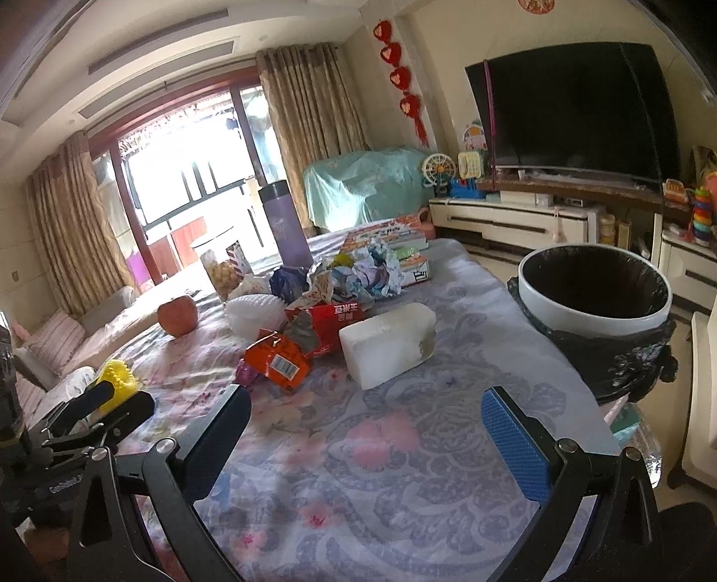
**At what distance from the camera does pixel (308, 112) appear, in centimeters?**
Close to 196.2 cm.

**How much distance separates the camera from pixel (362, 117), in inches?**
87.5 in or so.

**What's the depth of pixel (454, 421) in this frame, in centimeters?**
17.0 cm from the camera.

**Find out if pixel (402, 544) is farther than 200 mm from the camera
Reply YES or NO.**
NO

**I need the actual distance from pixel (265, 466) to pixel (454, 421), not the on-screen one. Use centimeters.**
14.2 cm or so.

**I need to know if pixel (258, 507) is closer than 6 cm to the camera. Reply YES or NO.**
NO

